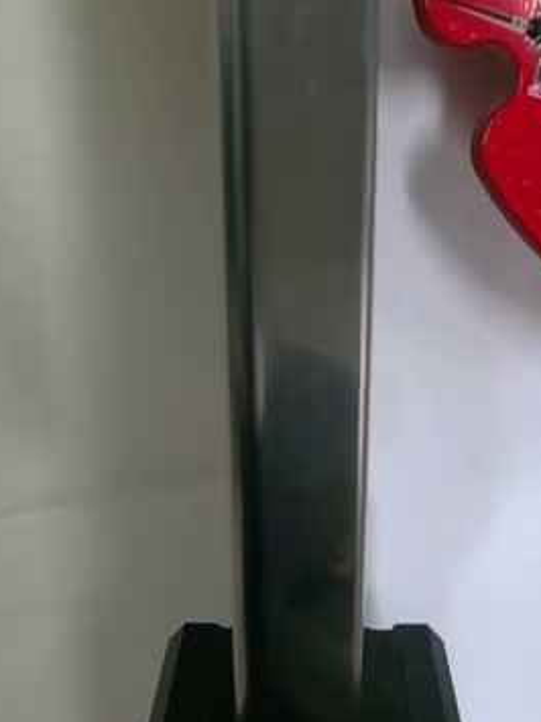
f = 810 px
1. Work out how far the spot at pixel (57,259) is from the camera's viewpoint. (in millimetres)
Close to 108 millimetres.
2. From the spot at pixel (468,131), how far is the spot at pixel (57,259)? (in millimetres)
The distance is about 62 millimetres.
3. From the camera, how far is the spot at pixel (468,131)? (in millimetres)
116 millimetres, roughly.
4. Distance from the spot at pixel (493,234) to the spot at pixel (442,619)? (in millimetres)
roughly 75 millimetres
